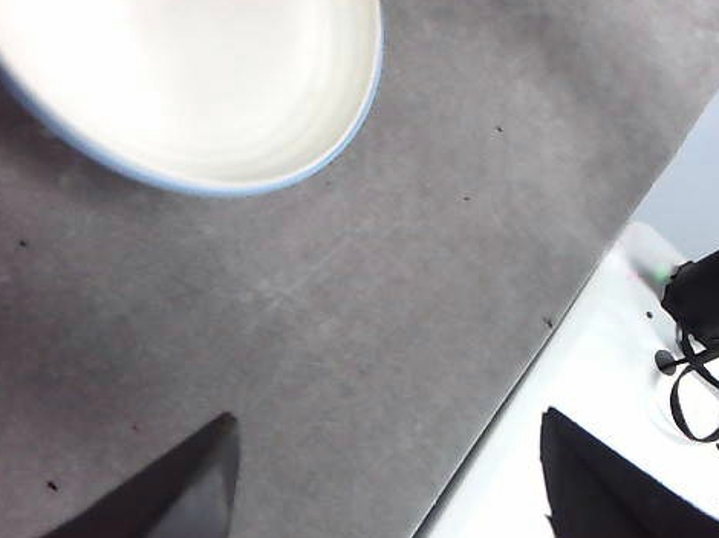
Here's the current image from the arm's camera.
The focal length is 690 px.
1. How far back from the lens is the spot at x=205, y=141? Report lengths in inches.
12.9 inches
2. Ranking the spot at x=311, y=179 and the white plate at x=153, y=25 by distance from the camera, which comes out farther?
the spot at x=311, y=179
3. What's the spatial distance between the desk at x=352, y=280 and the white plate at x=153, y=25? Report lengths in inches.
7.2 inches
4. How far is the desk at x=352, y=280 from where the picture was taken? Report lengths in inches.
17.0 inches
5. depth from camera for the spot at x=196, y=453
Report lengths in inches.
4.1 inches
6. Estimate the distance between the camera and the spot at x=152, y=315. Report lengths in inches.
14.7 inches
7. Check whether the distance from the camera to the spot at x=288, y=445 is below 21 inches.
yes
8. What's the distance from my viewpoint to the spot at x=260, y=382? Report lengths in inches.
15.0 inches
